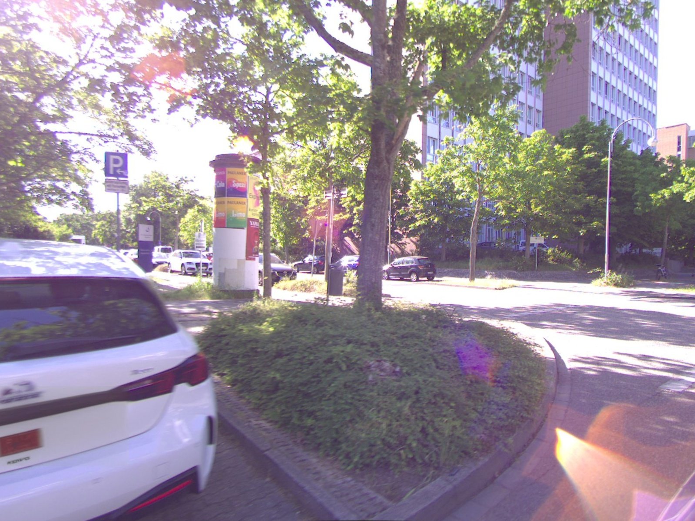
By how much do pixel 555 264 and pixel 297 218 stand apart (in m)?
21.8

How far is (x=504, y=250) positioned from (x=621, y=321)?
2081cm

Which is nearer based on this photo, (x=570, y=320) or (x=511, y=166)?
(x=570, y=320)

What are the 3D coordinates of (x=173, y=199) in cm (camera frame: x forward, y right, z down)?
(3171, -1260, -426)

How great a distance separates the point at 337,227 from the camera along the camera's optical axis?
3777 centimetres

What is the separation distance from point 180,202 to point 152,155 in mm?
14844

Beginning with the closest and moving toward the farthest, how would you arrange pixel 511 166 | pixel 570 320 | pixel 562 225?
pixel 570 320 < pixel 511 166 < pixel 562 225

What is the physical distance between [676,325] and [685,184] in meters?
19.7

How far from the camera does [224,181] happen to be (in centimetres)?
1256

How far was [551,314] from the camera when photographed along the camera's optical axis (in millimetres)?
11186

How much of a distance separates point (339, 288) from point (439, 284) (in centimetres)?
857

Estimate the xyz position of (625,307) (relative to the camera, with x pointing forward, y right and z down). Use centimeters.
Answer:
(1261, 832, 135)

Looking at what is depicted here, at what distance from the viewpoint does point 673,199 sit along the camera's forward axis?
24.6 metres

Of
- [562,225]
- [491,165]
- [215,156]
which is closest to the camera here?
[215,156]

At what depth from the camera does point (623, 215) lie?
26652 mm

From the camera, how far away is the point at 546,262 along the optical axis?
27135 millimetres

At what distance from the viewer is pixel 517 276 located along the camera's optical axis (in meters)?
26.0

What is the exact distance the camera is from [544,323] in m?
9.54

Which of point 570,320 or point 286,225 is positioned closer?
point 570,320

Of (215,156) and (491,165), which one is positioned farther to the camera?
(491,165)

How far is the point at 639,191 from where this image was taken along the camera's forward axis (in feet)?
83.0

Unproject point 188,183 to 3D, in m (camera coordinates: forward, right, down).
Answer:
(33.65, -12.25, -5.75)

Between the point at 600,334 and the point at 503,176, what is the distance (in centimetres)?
1413
